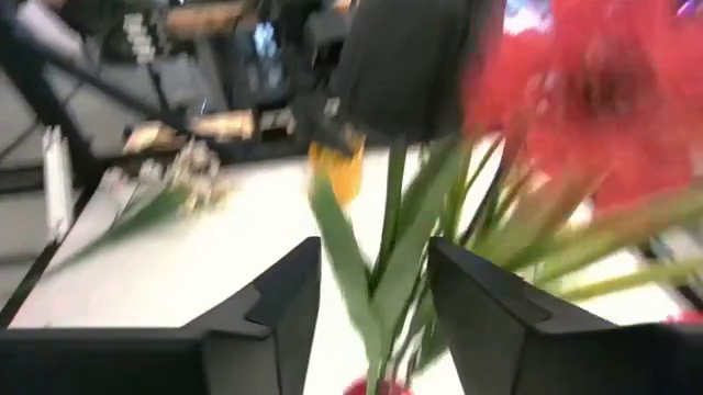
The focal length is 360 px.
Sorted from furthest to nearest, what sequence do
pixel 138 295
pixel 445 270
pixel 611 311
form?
pixel 138 295, pixel 611 311, pixel 445 270

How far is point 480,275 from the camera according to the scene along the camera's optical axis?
0.253 feet

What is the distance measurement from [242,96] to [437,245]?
1877 millimetres

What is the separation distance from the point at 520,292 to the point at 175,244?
0.488 m

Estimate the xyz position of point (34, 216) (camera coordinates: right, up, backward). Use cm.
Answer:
(-48.1, -3.6, -54.0)

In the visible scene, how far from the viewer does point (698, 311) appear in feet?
1.168

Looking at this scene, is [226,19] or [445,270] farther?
[226,19]

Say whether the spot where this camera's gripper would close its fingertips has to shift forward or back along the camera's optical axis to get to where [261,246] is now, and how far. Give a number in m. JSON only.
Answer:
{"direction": "forward", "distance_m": 0.355}

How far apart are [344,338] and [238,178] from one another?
12.83 inches

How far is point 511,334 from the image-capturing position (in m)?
0.063

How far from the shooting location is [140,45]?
5.026ft

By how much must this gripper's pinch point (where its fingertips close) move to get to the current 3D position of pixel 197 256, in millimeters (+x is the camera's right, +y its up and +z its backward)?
(-206, -62, -349)

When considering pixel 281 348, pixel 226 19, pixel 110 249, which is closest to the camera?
pixel 281 348

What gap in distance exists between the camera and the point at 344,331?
367mm

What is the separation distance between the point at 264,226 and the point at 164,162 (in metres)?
0.242

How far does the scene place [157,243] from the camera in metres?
0.479

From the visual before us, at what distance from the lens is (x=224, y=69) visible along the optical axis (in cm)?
163.1

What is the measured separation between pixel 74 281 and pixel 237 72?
1489 mm

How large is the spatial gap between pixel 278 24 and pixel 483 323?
0.415m

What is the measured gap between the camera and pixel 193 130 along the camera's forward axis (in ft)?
1.837

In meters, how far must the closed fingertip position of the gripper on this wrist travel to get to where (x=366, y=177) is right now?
0.451

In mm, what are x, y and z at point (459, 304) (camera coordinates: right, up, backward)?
(26, -26, -84)

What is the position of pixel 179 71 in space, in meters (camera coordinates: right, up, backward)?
(-1.094, 0.781, -2.285)

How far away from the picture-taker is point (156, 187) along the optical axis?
1.843 ft

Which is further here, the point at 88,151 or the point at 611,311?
the point at 88,151

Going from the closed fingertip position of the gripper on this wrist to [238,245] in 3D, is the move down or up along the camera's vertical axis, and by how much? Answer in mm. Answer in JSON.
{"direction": "down", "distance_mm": 50}

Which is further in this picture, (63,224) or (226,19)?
(226,19)
